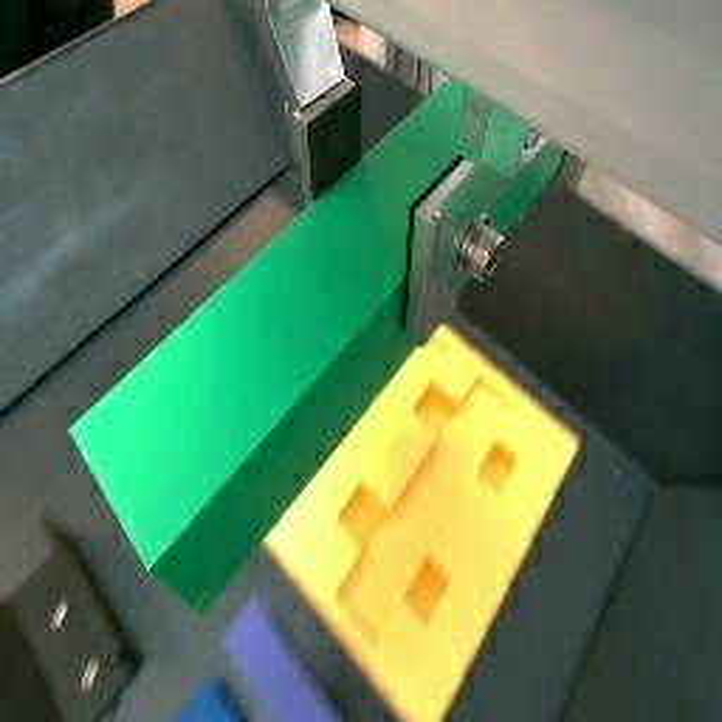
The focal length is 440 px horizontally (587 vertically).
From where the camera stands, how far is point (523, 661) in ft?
1.199

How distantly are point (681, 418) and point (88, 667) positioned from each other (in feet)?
1.709

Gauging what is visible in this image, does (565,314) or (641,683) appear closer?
(641,683)

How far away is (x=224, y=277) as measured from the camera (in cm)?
54.5

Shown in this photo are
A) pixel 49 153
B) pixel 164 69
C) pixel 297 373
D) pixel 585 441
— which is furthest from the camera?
pixel 164 69

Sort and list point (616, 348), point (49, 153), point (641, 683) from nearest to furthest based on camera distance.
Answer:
point (641, 683) → point (616, 348) → point (49, 153)

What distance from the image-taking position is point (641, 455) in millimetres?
426

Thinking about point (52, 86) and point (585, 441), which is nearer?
point (585, 441)

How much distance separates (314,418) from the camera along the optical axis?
13.2cm

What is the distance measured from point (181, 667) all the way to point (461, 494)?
259mm

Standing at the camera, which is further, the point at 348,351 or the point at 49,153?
the point at 49,153

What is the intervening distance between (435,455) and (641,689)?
0.198 metres

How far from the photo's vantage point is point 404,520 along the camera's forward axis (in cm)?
37.3

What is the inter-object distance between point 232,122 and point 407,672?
0.525 meters

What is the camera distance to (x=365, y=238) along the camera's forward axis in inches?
5.73

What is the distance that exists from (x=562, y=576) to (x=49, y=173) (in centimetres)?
60.9

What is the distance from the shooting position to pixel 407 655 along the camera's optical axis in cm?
31.9

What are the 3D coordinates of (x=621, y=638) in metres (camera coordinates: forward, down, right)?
(0.355, 0.170, 0.219)

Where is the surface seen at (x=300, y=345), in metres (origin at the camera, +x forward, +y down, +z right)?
(0.127, -0.003, -0.015)

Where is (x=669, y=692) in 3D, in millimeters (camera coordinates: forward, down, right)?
(312, 178, 226)

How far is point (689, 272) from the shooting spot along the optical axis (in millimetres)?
316

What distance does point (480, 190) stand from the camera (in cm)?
12.1

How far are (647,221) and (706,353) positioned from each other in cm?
28.5
